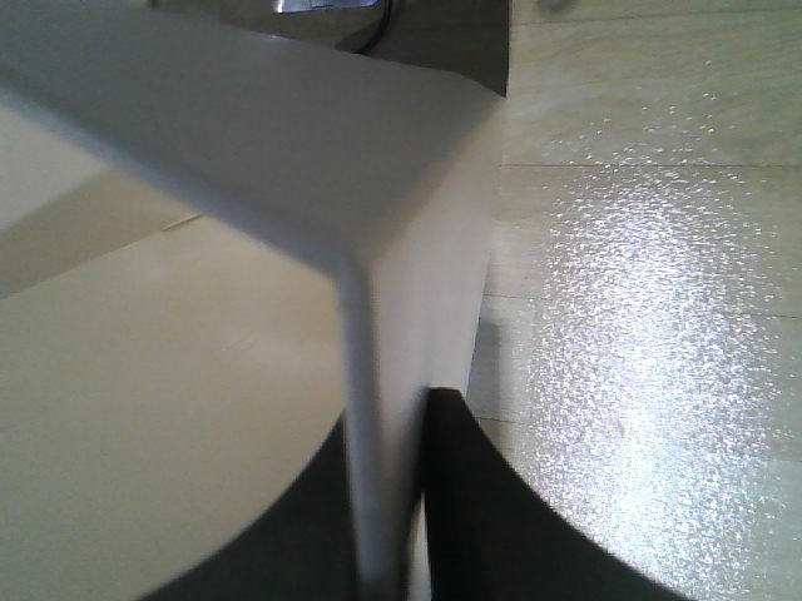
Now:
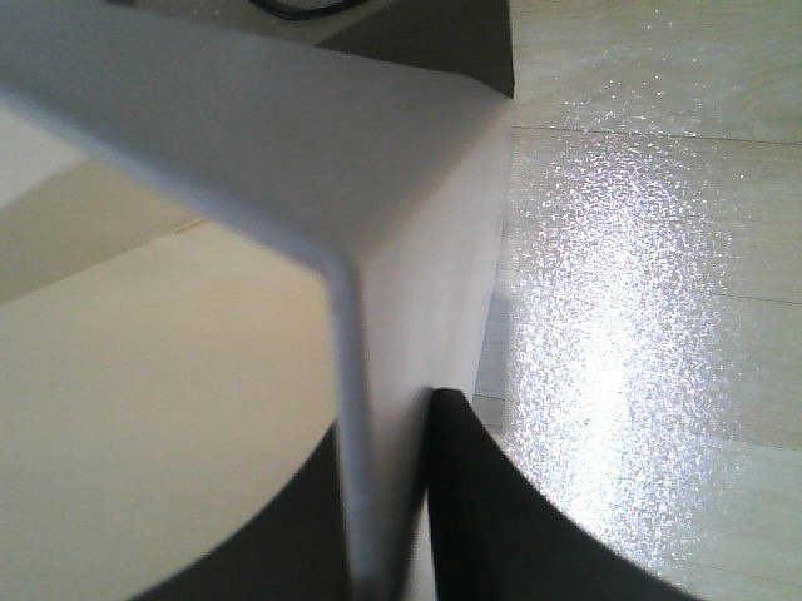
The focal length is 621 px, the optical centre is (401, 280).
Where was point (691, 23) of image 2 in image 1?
[663, 56]
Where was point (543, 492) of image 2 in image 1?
[566, 515]
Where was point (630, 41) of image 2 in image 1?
[608, 78]
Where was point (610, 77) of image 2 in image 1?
[593, 111]
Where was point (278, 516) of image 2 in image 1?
on the gripper
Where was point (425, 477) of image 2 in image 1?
on the gripper
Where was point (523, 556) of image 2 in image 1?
on the gripper
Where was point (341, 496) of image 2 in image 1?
on the gripper
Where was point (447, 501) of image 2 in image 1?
on the gripper
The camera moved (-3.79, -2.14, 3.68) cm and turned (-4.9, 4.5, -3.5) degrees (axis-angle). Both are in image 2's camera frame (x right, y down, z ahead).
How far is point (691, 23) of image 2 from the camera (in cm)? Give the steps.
Same point in image 1: (663, 56)
Lens distortion: small
Without the rotation = (663, 56) rotated by (4.9, -4.5, 3.5) degrees = (630, 17)
Disparity in x = 630 − 691 = -61 px
Pixels from centre = 630 − 401 = 229 px
Depth = (focal length × move right − pixels from centre × move ahead) ÷ disparity = (621 × (-3.79) − 229 × 3.68) ÷ (-61) = (-2353.59 − 842.72) ÷ (-61) = -3196.31 ÷ (-61) = 52.4 cm
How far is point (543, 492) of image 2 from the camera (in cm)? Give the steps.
Same point in image 1: (566, 515)
Lens distortion: small
Without the rotation = (566, 515) rotated by (4.9, -4.5, 3.5) degrees = (499, 460)
Disparity in x = 499 − 543 = -44 px
Pixels from centre = 499 − 401 = 98 px
Depth = (focal length × move right − pixels from centre × move ahead) ÷ disparity = (621 × (-3.79) − 98 × 3.68) ÷ (-44) = (-2353.59 − 360.64) ÷ (-44) = -2714.23 ÷ (-44) = 61.7 cm
